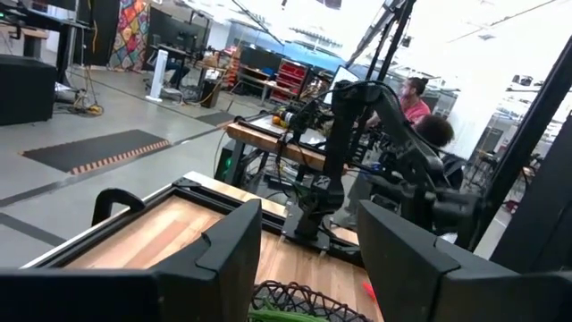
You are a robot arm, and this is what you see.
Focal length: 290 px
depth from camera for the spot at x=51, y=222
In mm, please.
The spot at x=51, y=222 sits about 1694 mm away.
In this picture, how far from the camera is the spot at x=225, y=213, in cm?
Around 75.4 cm.
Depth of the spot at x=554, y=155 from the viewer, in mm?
Its depth is about 2744 mm.
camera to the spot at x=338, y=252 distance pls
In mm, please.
729 mm.
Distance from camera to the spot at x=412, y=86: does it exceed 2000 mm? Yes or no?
yes
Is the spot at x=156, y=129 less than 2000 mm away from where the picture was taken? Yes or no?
no
